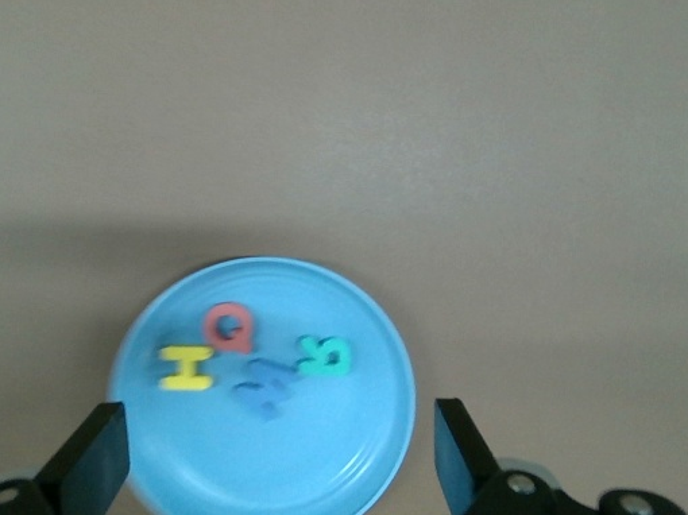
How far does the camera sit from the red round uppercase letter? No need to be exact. roughly 0.35 meters
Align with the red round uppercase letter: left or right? left
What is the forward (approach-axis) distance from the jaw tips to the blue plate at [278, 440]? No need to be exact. roughly 0.18 meters
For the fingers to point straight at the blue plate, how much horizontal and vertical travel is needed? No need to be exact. left: 0.01 meters, down: 0.12 meters
